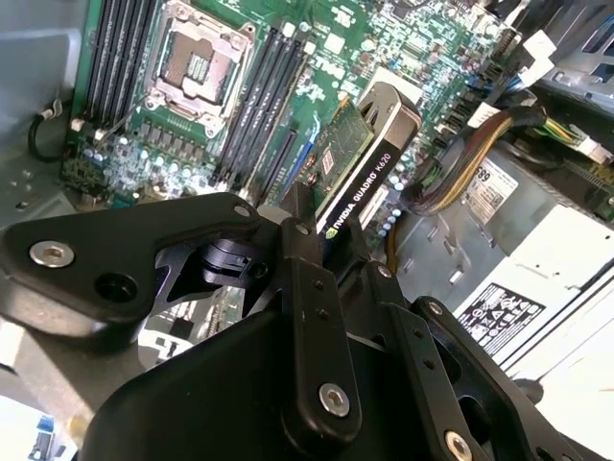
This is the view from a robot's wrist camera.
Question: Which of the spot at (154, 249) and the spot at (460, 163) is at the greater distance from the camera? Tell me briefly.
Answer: The spot at (460, 163) is further away.

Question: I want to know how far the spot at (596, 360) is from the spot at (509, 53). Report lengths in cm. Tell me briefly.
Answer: ~65.5 centimeters

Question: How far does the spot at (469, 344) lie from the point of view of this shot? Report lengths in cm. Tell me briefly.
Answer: The camera is 10.5 centimeters from the spot at (469, 344).

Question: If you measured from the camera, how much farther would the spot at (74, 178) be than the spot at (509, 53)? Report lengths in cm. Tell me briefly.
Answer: 5.7 centimeters, approximately.

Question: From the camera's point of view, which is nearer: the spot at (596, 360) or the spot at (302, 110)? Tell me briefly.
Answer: The spot at (302, 110), by the look of it.

